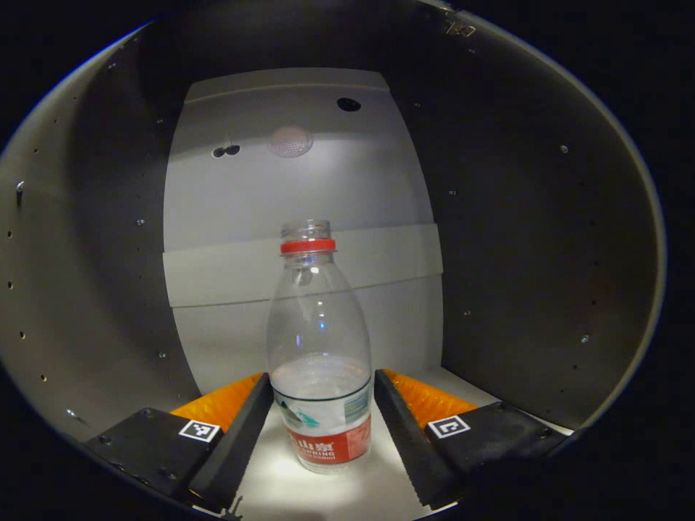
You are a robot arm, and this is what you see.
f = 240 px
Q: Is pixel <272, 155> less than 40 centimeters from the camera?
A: yes
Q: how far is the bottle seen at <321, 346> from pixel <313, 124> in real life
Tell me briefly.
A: Straight line: 31.8 centimeters.
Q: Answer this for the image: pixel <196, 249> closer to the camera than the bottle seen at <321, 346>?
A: no
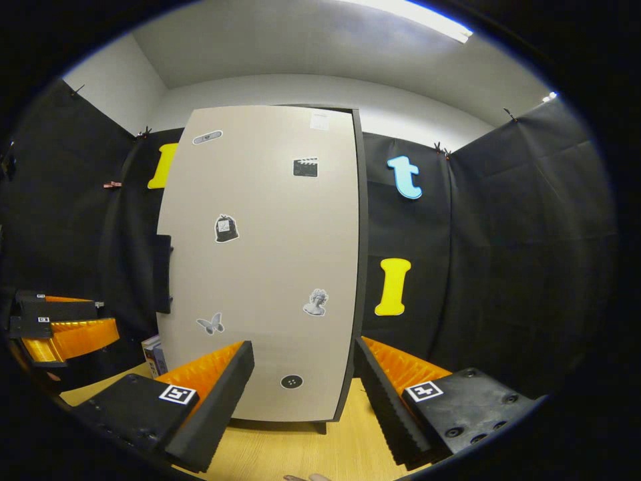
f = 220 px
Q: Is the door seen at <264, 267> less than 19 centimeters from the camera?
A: no
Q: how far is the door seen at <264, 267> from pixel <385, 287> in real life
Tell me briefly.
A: Straight line: 74.7 centimeters.
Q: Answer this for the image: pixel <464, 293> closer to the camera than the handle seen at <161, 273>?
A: no
